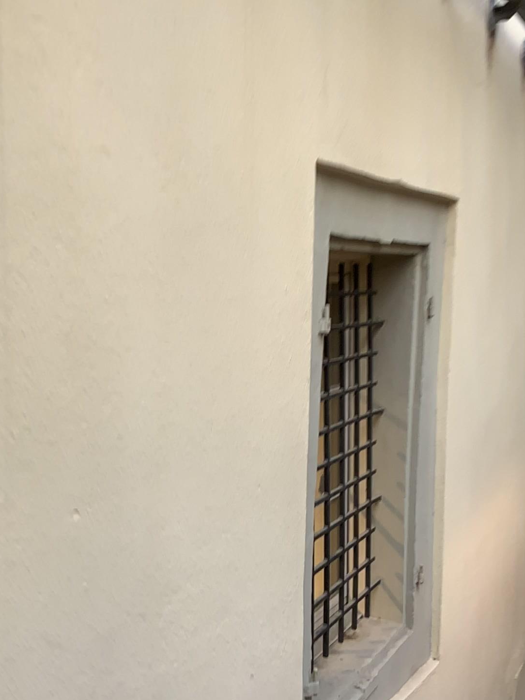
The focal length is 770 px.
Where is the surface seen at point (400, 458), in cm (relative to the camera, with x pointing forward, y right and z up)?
(284, 51, -40)

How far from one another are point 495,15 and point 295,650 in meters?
2.36

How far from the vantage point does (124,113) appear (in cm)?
119

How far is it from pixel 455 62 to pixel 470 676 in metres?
2.59

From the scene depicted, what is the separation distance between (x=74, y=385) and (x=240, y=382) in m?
0.49

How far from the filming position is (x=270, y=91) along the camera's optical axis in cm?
158

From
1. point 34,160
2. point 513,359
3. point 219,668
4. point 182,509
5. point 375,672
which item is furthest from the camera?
point 513,359

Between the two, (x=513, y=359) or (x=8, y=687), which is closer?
(x=8, y=687)

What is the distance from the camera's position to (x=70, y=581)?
1156 millimetres

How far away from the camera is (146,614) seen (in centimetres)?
134

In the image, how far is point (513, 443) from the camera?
12.6 feet

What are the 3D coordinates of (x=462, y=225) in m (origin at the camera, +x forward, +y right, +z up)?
(2.87, 0.74, 0.46)

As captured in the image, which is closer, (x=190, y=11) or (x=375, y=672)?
(x=190, y=11)

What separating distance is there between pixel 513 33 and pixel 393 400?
1565 millimetres

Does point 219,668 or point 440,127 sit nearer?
point 219,668

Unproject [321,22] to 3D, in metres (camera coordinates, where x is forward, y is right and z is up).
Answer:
(1.76, 0.13, 0.74)

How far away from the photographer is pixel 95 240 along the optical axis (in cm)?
115

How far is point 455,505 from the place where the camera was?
3050 mm

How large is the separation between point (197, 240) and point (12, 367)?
475 mm

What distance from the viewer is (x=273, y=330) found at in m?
1.66

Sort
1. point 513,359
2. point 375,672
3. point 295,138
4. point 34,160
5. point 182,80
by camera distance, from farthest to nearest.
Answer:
point 513,359 → point 375,672 → point 295,138 → point 182,80 → point 34,160

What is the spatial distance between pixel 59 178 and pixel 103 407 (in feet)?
1.14

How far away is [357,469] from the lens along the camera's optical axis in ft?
8.57
